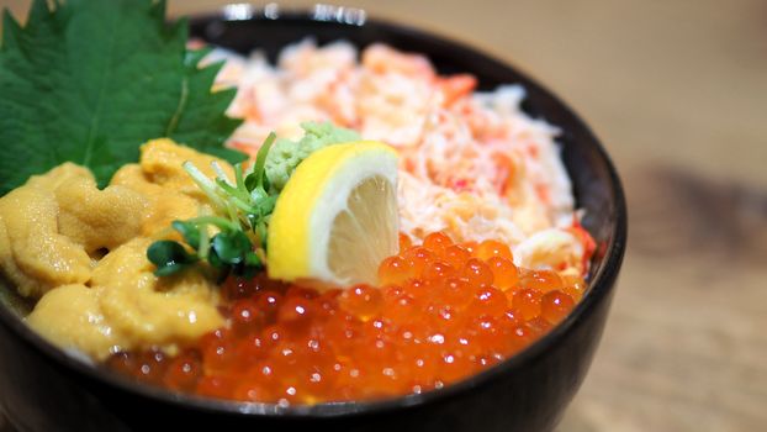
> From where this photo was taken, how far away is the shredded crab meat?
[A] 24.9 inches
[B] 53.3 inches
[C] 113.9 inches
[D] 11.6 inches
[D]
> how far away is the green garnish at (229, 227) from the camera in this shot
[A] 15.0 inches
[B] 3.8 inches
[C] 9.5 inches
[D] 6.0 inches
[C]
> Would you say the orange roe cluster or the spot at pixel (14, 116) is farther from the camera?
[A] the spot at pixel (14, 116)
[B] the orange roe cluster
[A]
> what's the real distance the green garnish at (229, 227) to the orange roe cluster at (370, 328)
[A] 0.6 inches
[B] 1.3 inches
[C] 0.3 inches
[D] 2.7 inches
[B]
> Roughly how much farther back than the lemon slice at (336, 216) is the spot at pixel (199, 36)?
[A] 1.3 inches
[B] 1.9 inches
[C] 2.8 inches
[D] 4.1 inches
[D]
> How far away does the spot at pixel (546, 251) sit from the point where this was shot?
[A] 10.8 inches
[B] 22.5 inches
[A]
